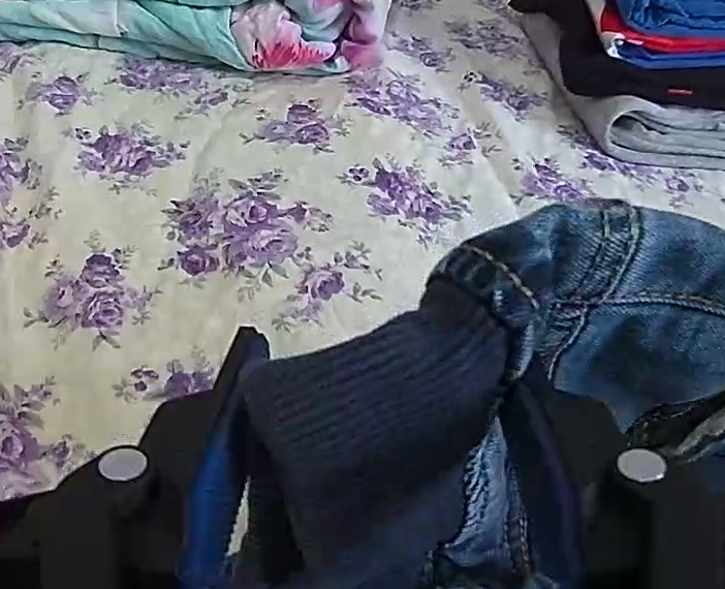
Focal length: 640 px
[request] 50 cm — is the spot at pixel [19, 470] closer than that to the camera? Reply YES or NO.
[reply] YES
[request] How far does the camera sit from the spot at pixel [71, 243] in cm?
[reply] 27.6 cm
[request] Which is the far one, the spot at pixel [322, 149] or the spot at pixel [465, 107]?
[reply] The spot at pixel [465, 107]
